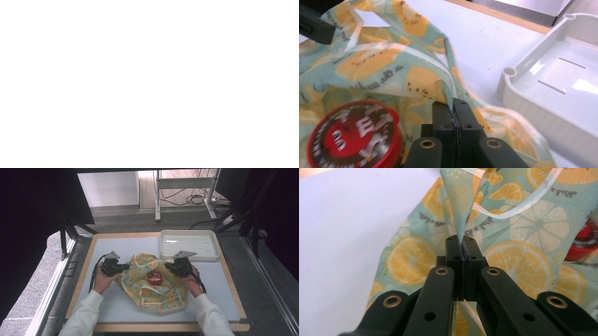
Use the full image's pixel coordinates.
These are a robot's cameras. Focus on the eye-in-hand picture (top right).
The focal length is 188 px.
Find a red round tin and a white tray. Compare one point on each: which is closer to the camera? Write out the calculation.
Red round tin: pixel (356, 138), depth ≈ 12.6 cm
White tray: pixel (561, 90), depth ≈ 23.5 cm
Depths: 12.6 < 23.5
Answer: red round tin
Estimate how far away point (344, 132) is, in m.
0.130
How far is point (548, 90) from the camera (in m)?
0.238
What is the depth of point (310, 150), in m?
0.125
